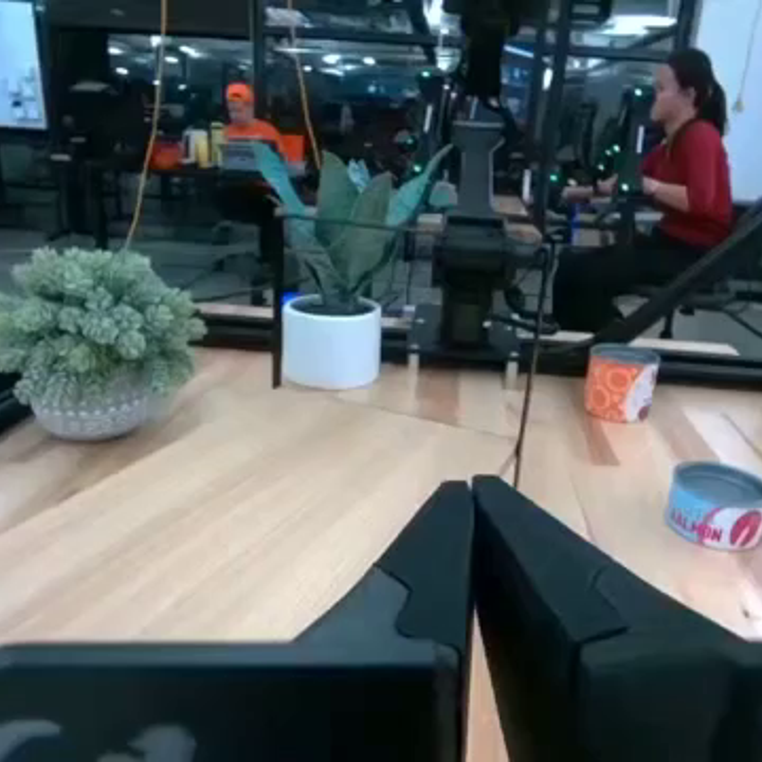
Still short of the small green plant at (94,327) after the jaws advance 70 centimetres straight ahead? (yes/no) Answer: no
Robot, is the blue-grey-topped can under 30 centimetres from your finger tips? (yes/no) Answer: no
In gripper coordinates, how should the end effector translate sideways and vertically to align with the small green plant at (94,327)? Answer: left 22.5 centimetres, then down 6.5 centimetres
